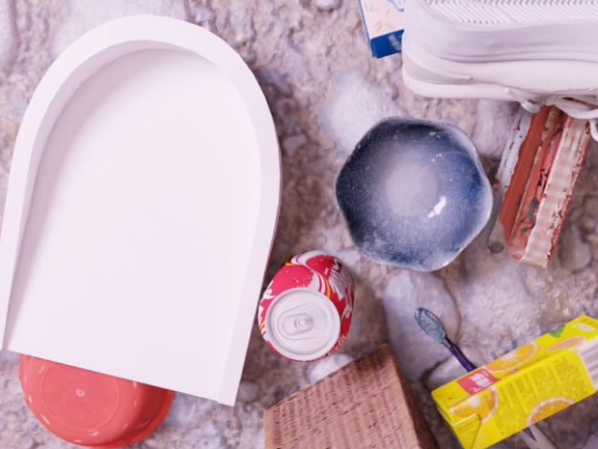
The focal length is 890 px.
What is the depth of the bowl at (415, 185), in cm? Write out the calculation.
Endpoints: (335, 194), (492, 194)
Physical size ≈ 11.3 cm
Size in pixels = 492 − 335 = 157 px
Depth = focal length × physical size / size in pixels = 890 × 11.3 / 157 = 64.1 cm
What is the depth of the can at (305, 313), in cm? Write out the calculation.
Endpoints: (305, 251), (305, 362)
Physical size ≈ 8.0 cm
Size in pixels = 362 − 251 = 111 px
Depth = focal length × physical size / size in pixels = 890 × 8.0 / 111 = 64.1 cm
